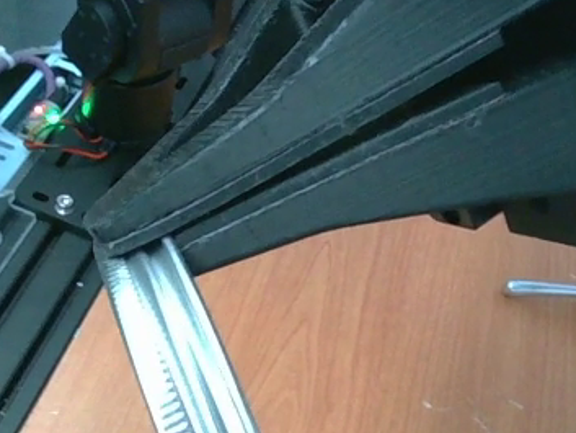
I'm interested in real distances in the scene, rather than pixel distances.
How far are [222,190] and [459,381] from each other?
35.8cm

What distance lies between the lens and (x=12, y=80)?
0.467 m

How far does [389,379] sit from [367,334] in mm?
33

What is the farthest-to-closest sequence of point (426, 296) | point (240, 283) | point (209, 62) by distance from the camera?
1. point (209, 62)
2. point (426, 296)
3. point (240, 283)

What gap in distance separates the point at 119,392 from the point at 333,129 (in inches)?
11.75

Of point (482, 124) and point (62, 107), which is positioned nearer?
point (482, 124)

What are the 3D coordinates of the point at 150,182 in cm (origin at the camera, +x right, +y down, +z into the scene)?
(-2.0, -0.5, 9.4)

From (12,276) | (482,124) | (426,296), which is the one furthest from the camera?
(426,296)

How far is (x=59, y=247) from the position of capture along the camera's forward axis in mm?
397

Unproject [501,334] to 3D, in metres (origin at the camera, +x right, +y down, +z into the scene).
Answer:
(0.147, 0.082, 0.444)

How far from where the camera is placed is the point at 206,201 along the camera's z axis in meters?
0.095

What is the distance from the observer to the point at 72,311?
0.373 meters

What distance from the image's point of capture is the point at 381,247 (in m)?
0.461

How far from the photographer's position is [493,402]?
1.347 ft

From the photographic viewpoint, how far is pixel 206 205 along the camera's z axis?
9.5 cm

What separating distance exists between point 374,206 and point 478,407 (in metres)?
0.349

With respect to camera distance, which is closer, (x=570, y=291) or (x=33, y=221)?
(x=33, y=221)

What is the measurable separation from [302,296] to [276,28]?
30.7 cm

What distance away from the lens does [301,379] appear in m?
0.384

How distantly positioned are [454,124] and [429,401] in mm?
339

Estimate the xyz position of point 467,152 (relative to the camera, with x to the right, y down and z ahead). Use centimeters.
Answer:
(2.6, -0.9, 9.5)

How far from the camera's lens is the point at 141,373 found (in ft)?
0.283

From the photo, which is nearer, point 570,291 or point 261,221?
point 261,221
